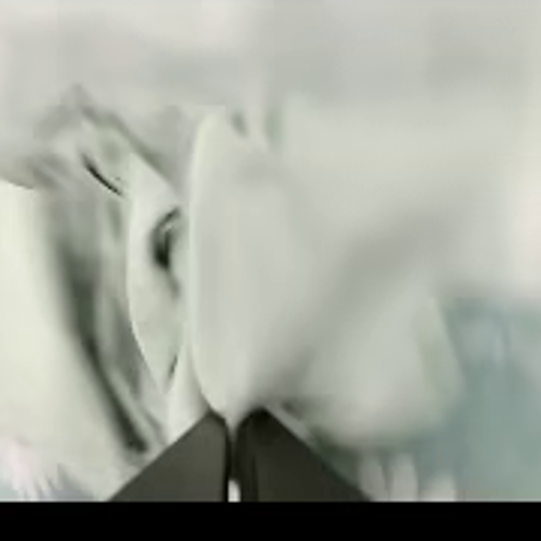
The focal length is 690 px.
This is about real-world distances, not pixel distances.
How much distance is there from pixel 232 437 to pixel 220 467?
24mm

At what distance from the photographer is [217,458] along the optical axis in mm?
150

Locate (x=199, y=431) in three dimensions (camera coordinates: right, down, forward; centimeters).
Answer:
(-1.7, 3.9, 16.5)

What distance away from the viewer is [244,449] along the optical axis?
0.169 metres

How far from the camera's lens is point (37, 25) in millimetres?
433

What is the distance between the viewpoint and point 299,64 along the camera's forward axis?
1.030 ft

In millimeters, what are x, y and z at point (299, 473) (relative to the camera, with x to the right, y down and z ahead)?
(6, 42, 143)

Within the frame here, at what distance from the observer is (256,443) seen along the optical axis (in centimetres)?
16.1

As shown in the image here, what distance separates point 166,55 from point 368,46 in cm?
12.1

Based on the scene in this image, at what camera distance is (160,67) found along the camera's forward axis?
0.367 meters

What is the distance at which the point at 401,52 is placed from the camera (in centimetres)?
28.4

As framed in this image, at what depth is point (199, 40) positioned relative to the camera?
1.145 feet

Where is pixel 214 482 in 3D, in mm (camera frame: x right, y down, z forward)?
(-11, 43, 140)

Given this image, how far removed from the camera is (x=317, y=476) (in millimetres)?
142
